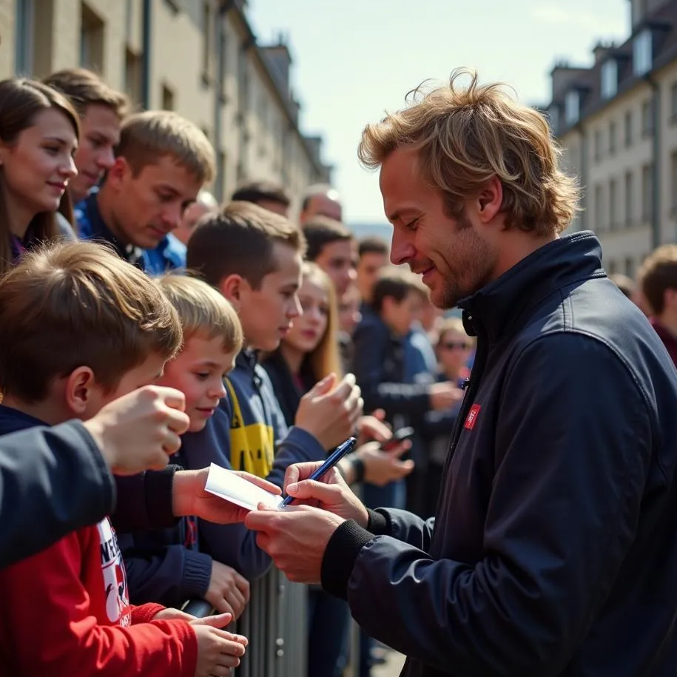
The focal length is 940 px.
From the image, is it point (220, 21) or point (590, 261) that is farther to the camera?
point (220, 21)

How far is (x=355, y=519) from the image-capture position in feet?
7.80

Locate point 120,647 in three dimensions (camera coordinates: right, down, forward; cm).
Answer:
(-42, 60, 180)

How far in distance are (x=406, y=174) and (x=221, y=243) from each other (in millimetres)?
1465

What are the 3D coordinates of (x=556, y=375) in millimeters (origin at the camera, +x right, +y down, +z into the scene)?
(416, 71, 1787)

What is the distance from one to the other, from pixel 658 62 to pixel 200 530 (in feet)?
118

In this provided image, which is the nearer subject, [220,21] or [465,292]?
[465,292]

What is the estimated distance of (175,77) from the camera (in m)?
16.1

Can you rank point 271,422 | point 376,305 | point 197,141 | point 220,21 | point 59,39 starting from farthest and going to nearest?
point 220,21 > point 59,39 > point 376,305 > point 197,141 > point 271,422

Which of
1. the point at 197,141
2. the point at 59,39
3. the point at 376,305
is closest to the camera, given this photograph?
the point at 197,141

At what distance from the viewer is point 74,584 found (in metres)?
1.74

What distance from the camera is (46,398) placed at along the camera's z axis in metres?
1.87

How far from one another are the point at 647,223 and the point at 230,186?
22.1 metres

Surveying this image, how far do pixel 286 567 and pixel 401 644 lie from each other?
36cm

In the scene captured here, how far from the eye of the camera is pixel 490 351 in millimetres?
2159

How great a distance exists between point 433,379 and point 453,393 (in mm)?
1963

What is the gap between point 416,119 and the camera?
2.26m

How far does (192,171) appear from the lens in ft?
14.2

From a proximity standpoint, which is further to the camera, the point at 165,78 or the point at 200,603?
the point at 165,78

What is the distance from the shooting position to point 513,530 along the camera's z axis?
175 centimetres

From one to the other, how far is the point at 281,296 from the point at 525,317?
161cm

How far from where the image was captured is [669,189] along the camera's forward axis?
35101 mm

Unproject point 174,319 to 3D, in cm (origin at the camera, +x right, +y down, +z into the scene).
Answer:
(-36, -4, 205)
